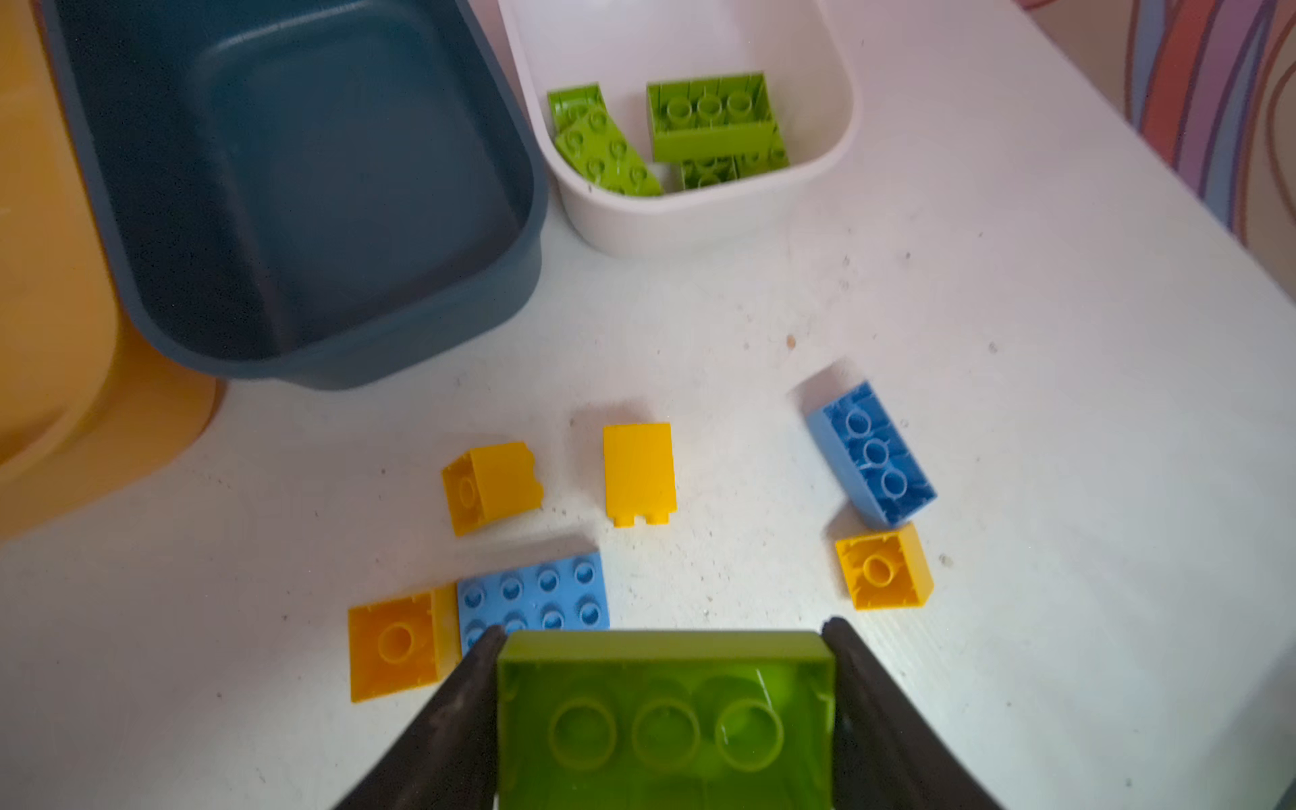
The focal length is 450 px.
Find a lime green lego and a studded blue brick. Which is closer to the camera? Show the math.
Lime green lego: pixel (641, 718), depth ≈ 7.9 cm
Studded blue brick: pixel (857, 437), depth ≈ 22.9 cm
Comparison: 7.9 < 22.9
Answer: lime green lego
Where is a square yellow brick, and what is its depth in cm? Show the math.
Location: (636, 448)
Edges: (604, 477), (674, 473)
Apparent span = √((674 − 604)² + (477 − 473)²) = 70 px
True span ≈ 3.1 cm
Depth = focal length × true span / apparent span = 450 × 3.1 / 70 = 19.9 cm
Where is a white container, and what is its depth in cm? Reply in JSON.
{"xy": [618, 43], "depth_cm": 29.6}
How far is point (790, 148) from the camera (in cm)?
27.9
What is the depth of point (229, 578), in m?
0.21
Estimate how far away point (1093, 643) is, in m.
0.24
